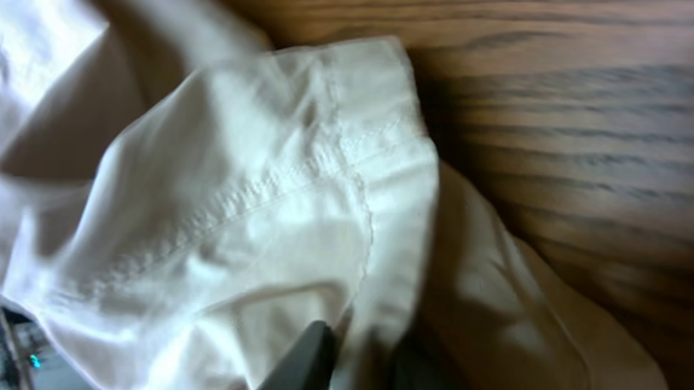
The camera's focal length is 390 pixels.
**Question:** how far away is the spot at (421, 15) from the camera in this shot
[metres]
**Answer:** 0.152

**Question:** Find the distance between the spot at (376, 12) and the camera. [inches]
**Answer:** 6.6

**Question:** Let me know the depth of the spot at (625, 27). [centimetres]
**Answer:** 10.8

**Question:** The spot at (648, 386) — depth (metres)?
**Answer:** 0.110

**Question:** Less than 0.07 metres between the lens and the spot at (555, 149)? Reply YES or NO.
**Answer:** NO

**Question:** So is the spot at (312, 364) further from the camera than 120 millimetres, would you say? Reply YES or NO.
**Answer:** NO

